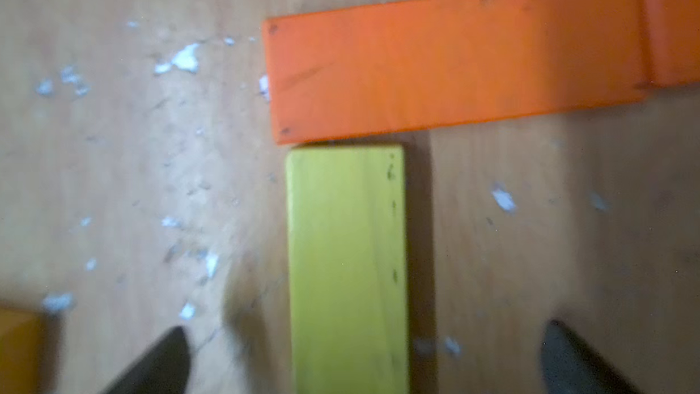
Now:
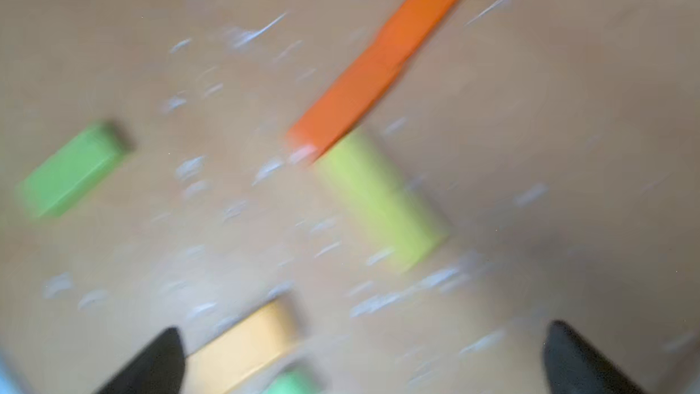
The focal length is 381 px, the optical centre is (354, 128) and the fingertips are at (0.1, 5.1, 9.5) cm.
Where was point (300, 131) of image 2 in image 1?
[279, 42]
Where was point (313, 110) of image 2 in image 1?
[334, 19]
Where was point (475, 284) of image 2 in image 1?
out of view
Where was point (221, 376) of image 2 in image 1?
out of view
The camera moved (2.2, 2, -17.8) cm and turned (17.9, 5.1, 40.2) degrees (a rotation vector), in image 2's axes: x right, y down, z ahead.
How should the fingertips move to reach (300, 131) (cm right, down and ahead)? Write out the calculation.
Same point in image 1: (279, 42)
Lens distortion: small
Without the rotation = (279, 42) rotated by (-17.9, -5.1, -40.2) degrees = (247, 235)
Shift in y = 235 - 131 = 104 px
Pixels from centre = 235 - 128 = 107 px
Depth = (focal length * move down - pixels from centre * move ahead) / shift = (381 * 2 - 107 * (-17.8)) / 104 = (762 - (-1904.6)) / 104 = 2666.6 / 104 = 25.6 cm
Right of the camera = (x - centre x) * depth / focal length = (300 - 354) * 25.6 / 381 = -3.6 cm
Down from the camera = (y - centre y) * depth / focal length = (131 - 128) * 25.6 / 381 = 0.2 cm
Offset = (right, down, depth) - fingertips = (-3.6, 0.2, 25.6) - (0.1, 5.1, 9.5) = (-3.7, -4.9, 16.1) cm
If I closed now, would that point be between the fingertips? no
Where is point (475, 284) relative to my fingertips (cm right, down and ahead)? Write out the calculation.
Same point in image 1: out of view, so can't triangulate
Depth by eye ≈ 24.7 cm
Right of the camera ≈ 7.8 cm
Down from the camera ≈ 9.5 cm
Offset = (right, down, depth) - fingertips = (7.8, 9.5, 24.7) - (0.1, 5.1, 9.5) = (7.7, 4.4, 15.2) cm
If I closed now, would that point be between the fingertips? no
